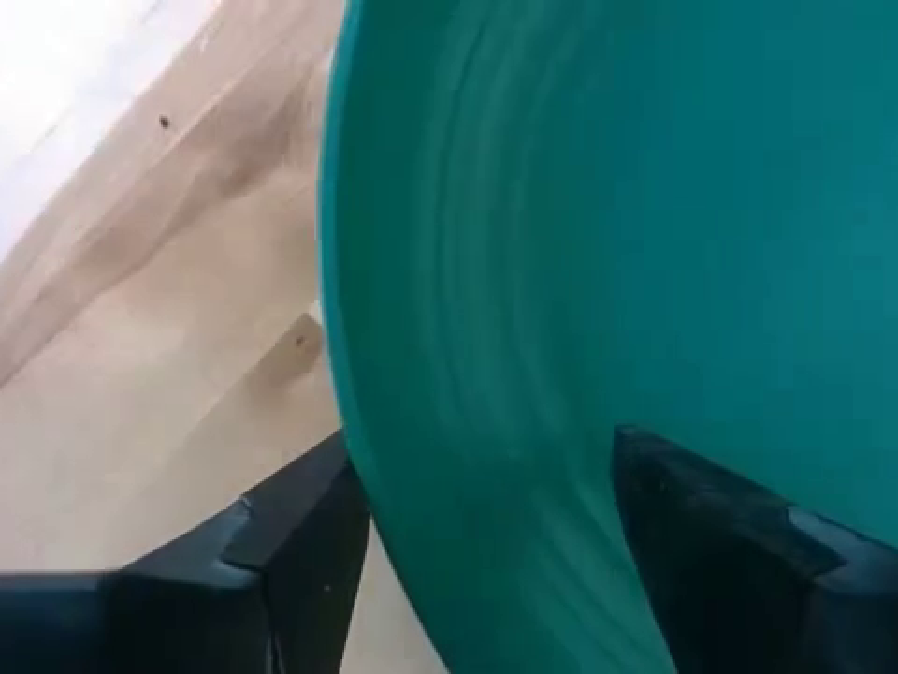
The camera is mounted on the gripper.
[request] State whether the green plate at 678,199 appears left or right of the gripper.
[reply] The answer is right.
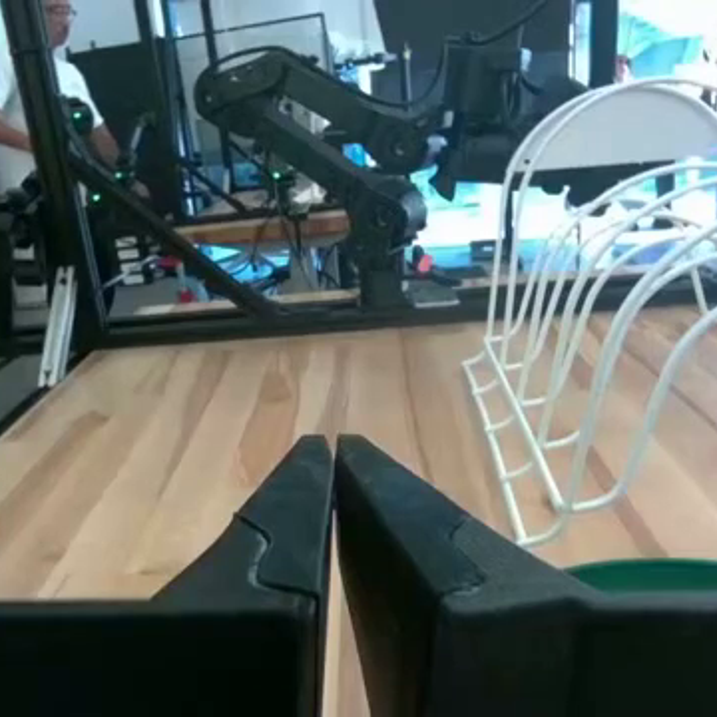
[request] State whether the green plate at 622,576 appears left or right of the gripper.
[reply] The answer is right.
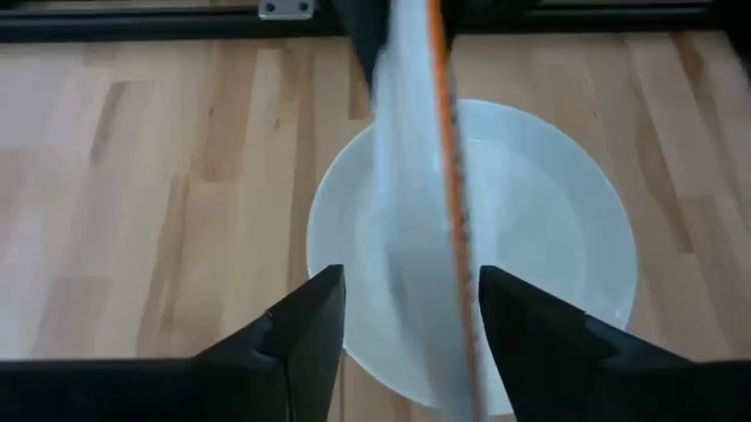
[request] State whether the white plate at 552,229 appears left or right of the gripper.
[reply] The answer is right.
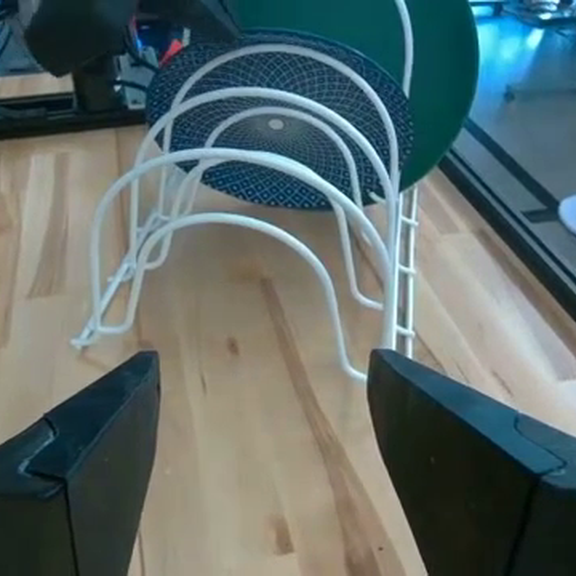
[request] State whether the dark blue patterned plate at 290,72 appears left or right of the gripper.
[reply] The answer is right.
